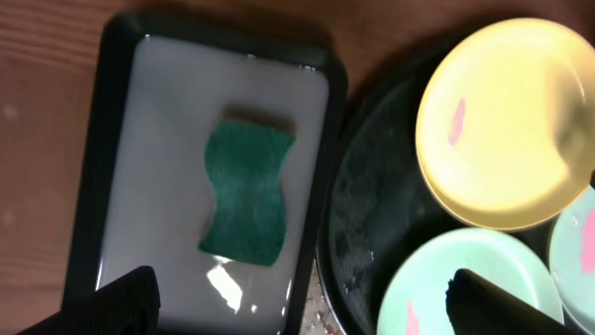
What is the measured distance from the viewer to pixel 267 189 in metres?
0.276

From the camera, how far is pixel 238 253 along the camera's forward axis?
0.274 meters

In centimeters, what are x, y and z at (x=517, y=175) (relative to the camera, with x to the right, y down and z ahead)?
(21.2, 0.7, 31.7)

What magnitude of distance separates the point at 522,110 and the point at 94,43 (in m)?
0.387

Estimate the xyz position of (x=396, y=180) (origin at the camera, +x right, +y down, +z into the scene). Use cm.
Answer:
(9.3, 1.2, 31.3)

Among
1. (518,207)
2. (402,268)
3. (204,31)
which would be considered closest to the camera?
(204,31)

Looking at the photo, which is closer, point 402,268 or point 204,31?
point 204,31

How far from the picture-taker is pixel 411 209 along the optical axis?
31.6cm

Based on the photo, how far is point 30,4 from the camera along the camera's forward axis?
0.908 feet

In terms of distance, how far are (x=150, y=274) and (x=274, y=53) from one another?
228mm

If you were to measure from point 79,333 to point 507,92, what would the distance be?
0.353 meters

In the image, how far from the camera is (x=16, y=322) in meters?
0.295

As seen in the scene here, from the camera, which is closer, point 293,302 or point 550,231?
point 293,302

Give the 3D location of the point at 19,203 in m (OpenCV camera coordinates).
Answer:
(-0.237, 0.030, 0.287)

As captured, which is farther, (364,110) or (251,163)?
(364,110)

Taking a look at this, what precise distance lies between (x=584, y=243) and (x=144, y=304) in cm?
40.7

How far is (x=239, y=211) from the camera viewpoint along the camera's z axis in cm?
27.4

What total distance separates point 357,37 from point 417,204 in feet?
0.539

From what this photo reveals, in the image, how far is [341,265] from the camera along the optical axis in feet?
1.023

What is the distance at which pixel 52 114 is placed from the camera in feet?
0.933

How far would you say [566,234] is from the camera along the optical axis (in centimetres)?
32.3

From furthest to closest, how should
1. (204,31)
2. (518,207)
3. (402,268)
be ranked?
(518,207)
(402,268)
(204,31)

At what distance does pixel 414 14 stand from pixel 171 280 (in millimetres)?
327
